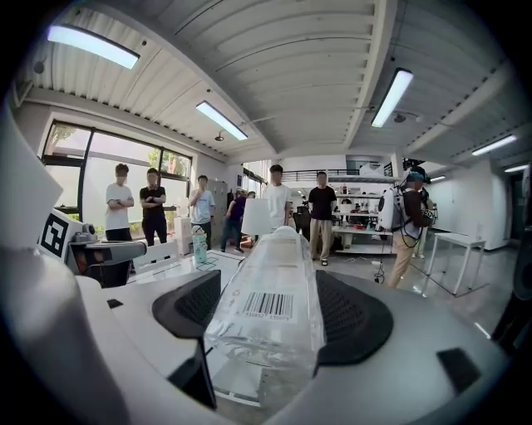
The true width of the white lamp at (258, 222) is 131 mm.
The white lamp at (258, 222) appears at a camera distance of 606 mm.
